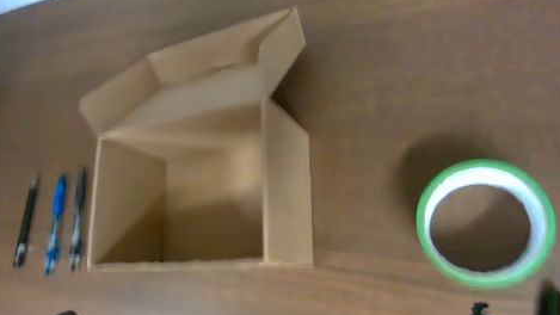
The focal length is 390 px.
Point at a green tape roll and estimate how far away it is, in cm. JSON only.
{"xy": [478, 172], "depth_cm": 29.3}
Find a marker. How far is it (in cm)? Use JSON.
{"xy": [19, 258], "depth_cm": 56.6}
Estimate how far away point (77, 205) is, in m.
0.53
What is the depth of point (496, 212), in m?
0.32
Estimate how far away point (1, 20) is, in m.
0.72
